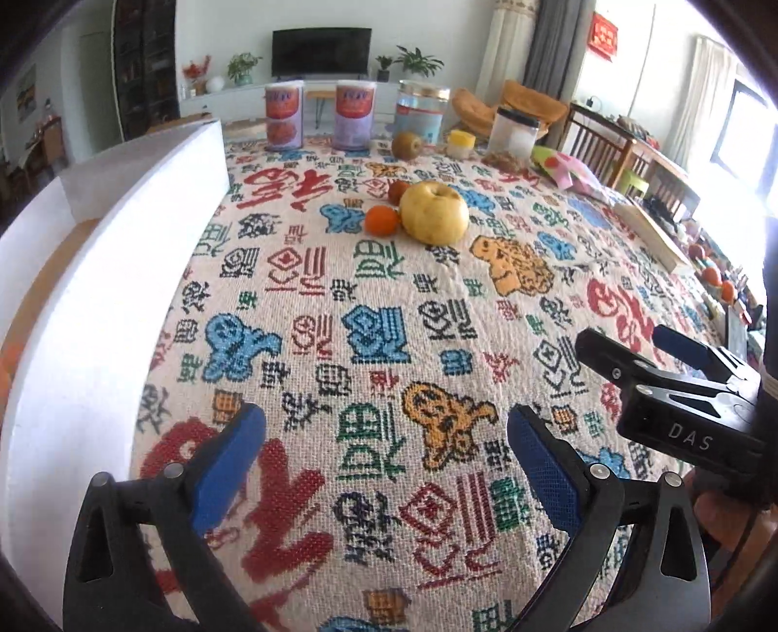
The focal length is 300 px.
Based on this photo, what's the distance between the small orange near (382, 220) and the yellow apple near (434, 213) (millimetres)?
around 51 millimeters
Based on this photo, what's the distance between the small yellow cup near (461, 142) and the brown kiwi near (407, 145) (millimetres)?
around 114 millimeters
Range to the black-lidded jar (millimetres)?
around 418 millimeters
How wide does the hand have to open to take the small orange (millimetres)?
around 35 millimeters
Of the small yellow cup and the yellow apple, which sits deeper in the scene?
the small yellow cup
The brown kiwi is how far from the camera (millimetres)?
around 403 millimeters
